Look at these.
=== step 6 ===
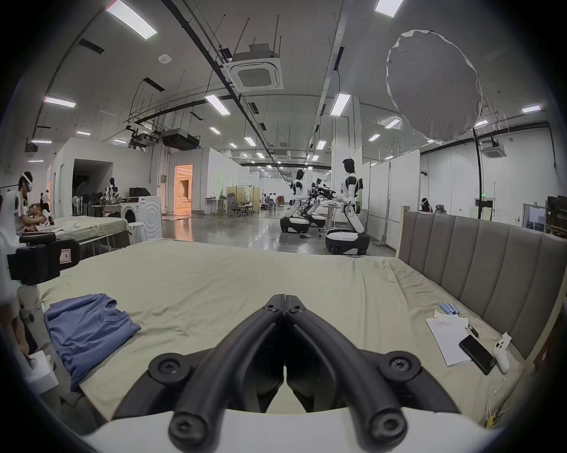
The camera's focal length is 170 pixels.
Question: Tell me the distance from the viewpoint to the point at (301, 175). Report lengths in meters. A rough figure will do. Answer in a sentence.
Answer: It's 4.1 m away.

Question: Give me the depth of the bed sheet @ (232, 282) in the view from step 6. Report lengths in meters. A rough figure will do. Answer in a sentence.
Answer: I'd estimate 0.6 m.

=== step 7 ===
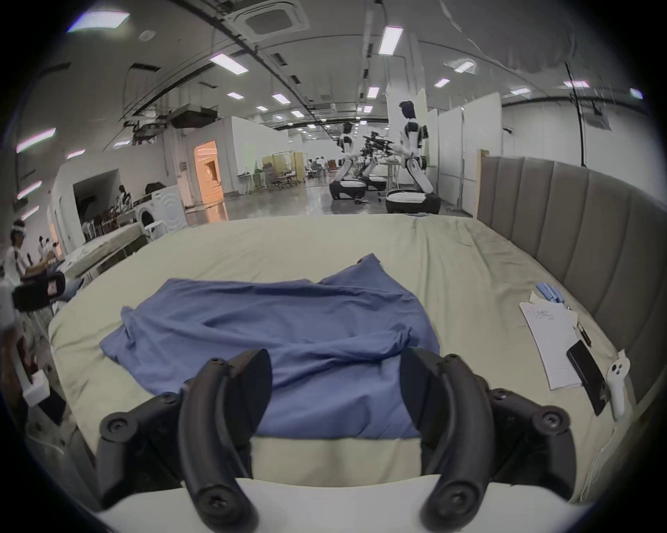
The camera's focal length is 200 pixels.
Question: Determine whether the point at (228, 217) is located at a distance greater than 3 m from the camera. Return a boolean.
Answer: True

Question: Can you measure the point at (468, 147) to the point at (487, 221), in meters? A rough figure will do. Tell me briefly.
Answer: ~2.5 m

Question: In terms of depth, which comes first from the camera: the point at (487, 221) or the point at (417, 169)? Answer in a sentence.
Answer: The point at (487, 221) sits closer.

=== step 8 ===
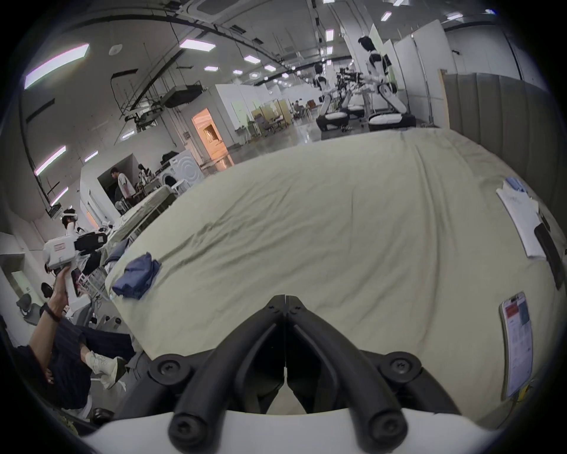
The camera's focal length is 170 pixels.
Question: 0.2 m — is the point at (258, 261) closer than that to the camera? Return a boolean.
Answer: False

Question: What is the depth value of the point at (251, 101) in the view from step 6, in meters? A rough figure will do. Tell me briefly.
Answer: 6.0 m from the camera.

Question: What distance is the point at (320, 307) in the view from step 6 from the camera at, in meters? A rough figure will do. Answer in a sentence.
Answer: I'd say 0.5 m.

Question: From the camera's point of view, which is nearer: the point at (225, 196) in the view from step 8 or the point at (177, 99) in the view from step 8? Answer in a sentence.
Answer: The point at (225, 196) in the view from step 8 is closer.

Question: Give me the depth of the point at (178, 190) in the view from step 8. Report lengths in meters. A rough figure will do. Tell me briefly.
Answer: Depth: 2.2 m.

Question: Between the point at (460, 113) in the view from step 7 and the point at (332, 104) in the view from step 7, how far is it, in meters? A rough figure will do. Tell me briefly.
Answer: Roughly 6.2 m in a straight line.

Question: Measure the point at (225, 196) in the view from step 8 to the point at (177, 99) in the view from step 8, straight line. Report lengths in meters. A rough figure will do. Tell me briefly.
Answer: roughly 7.3 m

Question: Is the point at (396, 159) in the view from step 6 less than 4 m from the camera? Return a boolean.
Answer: True

